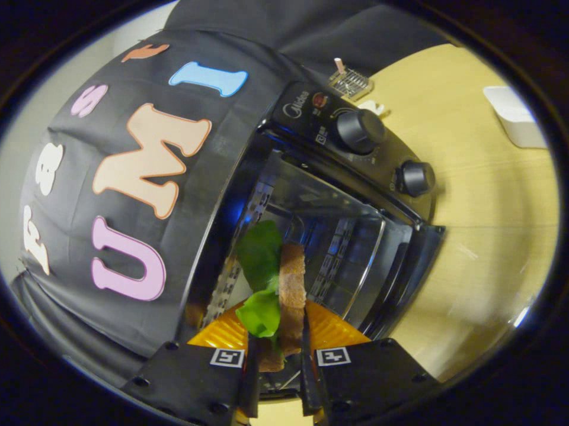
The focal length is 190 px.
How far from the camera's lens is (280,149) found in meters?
0.104

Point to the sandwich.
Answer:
(284, 284)

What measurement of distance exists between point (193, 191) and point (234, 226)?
50.4cm

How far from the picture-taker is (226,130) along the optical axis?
0.551m

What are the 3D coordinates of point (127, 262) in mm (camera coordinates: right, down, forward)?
(-518, 183, 463)

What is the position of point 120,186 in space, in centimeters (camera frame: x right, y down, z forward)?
(-51.2, -10.3, 44.3)

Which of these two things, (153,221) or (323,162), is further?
(153,221)

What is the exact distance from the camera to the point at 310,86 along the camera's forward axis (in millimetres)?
101

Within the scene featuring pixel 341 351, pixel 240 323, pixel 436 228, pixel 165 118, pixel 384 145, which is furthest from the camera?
pixel 165 118

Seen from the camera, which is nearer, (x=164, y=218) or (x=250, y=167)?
(x=250, y=167)

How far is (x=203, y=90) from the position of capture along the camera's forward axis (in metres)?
0.510

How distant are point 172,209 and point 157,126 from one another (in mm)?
322

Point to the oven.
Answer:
(323,219)

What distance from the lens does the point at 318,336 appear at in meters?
0.078

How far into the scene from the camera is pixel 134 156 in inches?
17.83

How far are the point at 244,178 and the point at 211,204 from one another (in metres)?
0.497

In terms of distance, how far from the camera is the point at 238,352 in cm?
5.8

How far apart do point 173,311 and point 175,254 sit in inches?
9.96

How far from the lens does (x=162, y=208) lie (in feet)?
1.648
